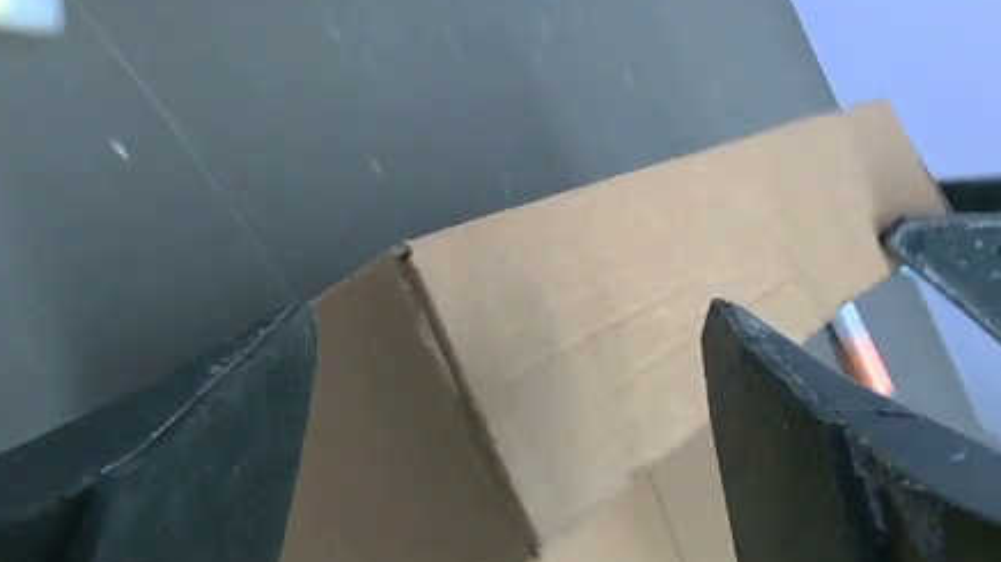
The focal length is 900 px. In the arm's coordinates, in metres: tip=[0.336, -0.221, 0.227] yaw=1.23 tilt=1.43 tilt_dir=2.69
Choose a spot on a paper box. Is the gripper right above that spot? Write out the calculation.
Paper box: pixel (510, 358)
Where the gripper would land: (433, 361)
Error right in the picture: about 0.017 m
Error up in the picture: about 0.004 m
Picture right, in the arm's axes = (cos(yaw), sin(yaw)) = (cos(1.23), sin(1.23)) = (0.334, 0.942)
Picture up, in the arm's axes = (-sin(yaw), cos(yaw)) = (-0.942, 0.334)
Move = error right * picture right + error up * picture up = 0.017 * (0.334, 0.942) + 0.004 * (-0.942, 0.334) = (0.002, 0.017) m
Target = tip + move = (0.336, -0.221) + (0.002, 0.017) = (0.338, -0.204) m
Length of the move = sqrt(0.002^2 + 0.017^2) = 0.017 m
Lined up (within 0.02 m)? 0.017 < 0.02, so yes
